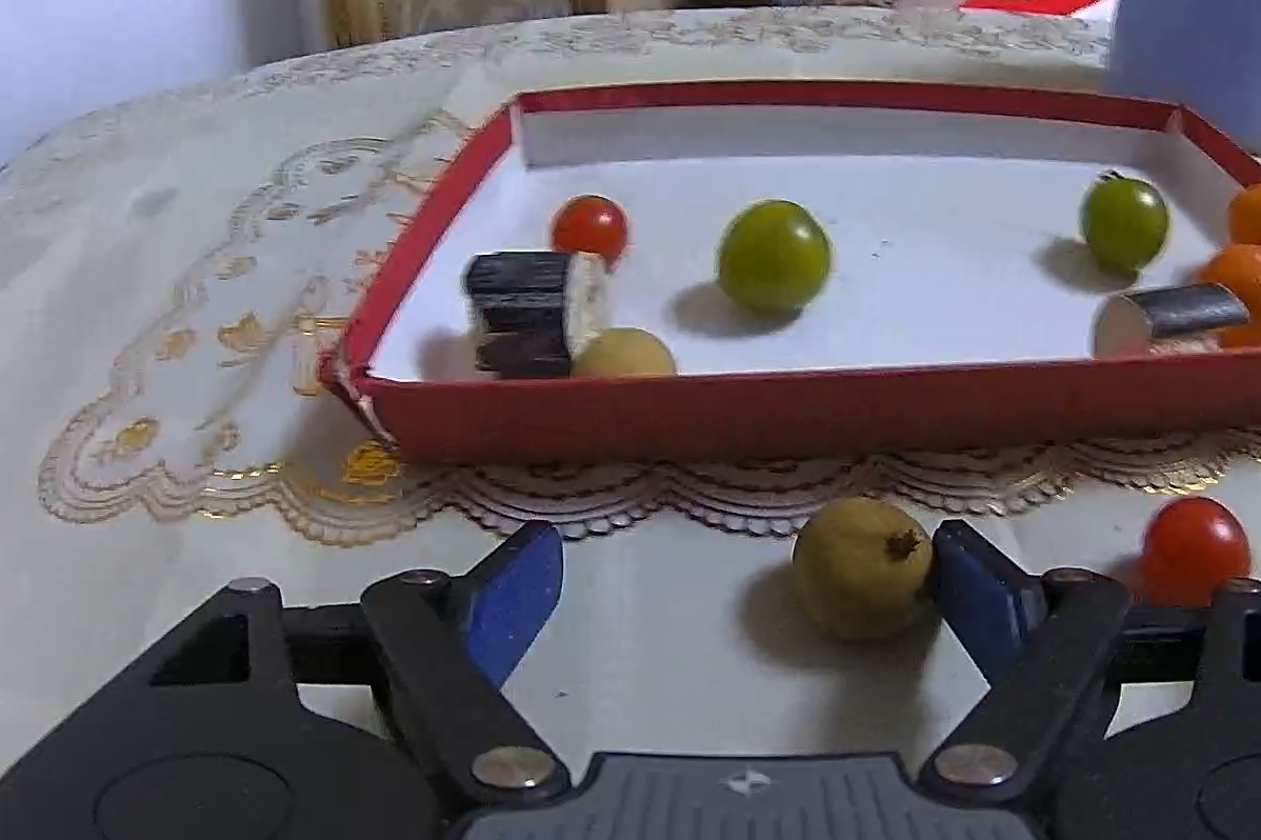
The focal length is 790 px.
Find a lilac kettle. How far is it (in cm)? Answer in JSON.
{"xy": [1229, 18], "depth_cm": 35.8}
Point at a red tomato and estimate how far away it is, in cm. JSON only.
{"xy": [1195, 545], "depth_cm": 14.4}
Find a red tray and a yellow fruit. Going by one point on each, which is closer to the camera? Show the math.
Red tray: at (949, 322), depth ≈ 24.0 cm
Yellow fruit: at (861, 555), depth ≈ 13.4 cm
Compare the depths: 13.4 < 24.0
Closer: yellow fruit
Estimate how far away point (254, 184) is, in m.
0.345
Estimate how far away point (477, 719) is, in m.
0.066
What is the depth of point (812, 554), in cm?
14.0
